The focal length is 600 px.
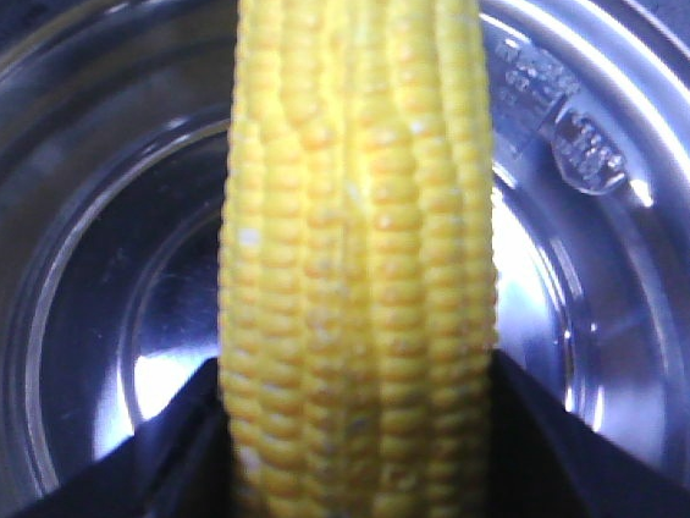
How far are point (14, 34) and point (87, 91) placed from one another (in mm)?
28

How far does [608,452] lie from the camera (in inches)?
3.07

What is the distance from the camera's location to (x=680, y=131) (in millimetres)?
159

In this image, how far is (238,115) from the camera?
0.292ft

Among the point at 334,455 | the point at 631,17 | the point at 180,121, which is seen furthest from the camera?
the point at 180,121

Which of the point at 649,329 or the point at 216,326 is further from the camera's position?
the point at 216,326

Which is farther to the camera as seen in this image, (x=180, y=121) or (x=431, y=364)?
(x=180, y=121)

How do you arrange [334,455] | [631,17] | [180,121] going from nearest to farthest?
[334,455] < [631,17] < [180,121]

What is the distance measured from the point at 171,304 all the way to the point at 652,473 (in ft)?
0.594

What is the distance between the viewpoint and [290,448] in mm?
82

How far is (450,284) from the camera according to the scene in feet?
0.273

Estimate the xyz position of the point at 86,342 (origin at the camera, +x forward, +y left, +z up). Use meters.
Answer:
(0.208, 0.089, -0.028)

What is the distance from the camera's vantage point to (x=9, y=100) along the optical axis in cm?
16.0

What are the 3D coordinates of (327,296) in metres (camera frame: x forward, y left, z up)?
(0.080, 0.002, -0.005)

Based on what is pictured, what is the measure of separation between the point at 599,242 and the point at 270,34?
0.142 m

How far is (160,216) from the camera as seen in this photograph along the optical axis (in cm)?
22.2

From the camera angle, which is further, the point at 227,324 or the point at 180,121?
the point at 180,121

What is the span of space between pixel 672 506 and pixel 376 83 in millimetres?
61

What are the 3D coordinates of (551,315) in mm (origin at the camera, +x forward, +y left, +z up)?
(212, -72, -20)

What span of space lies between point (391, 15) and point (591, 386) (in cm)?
15.2

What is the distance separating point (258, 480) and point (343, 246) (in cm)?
3.5

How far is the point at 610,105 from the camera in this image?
0.172 metres

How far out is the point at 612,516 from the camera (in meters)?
0.065
